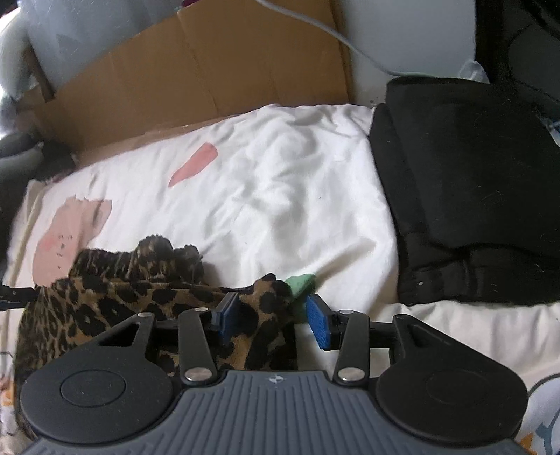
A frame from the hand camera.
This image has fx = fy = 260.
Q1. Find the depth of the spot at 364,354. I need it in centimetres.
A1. 6.5 centimetres.

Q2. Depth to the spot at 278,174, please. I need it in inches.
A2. 10.1 inches.

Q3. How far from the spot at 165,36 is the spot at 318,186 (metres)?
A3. 0.371 metres.

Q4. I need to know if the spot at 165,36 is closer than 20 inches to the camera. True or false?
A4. True.

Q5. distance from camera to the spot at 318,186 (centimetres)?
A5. 23.9 centimetres.

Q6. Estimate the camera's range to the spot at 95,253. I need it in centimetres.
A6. 19.6 centimetres.

